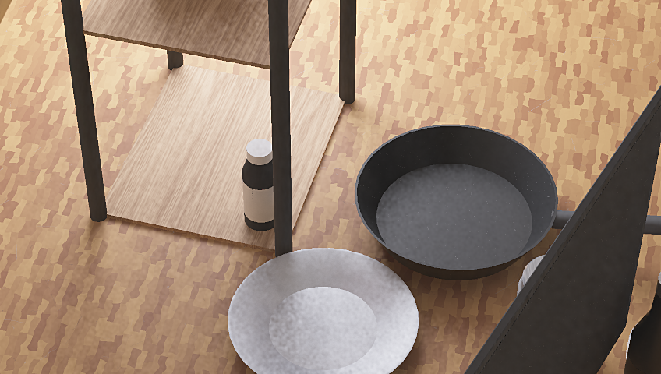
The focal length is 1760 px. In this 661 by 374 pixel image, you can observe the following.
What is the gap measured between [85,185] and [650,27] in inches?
30.97

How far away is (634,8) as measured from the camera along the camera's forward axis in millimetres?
2379

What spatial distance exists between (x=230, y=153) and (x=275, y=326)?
0.283 metres

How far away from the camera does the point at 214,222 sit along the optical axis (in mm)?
2089

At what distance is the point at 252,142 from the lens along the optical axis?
201.7cm

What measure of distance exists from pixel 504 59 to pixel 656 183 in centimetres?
28.4

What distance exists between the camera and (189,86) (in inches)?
88.92

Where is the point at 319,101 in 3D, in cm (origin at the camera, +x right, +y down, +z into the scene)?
(-1.3, -10.9, 223.9)

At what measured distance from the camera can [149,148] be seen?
2178 mm

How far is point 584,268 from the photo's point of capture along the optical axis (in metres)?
1.573

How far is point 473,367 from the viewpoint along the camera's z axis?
137.6 centimetres

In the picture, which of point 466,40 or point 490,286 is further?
point 466,40

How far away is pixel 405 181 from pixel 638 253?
1.433ft

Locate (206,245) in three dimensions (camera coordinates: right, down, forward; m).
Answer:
(-0.146, 0.069, 2.070)

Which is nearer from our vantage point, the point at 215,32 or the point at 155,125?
the point at 215,32

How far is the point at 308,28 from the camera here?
2.348 m

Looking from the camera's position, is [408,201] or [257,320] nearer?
[257,320]
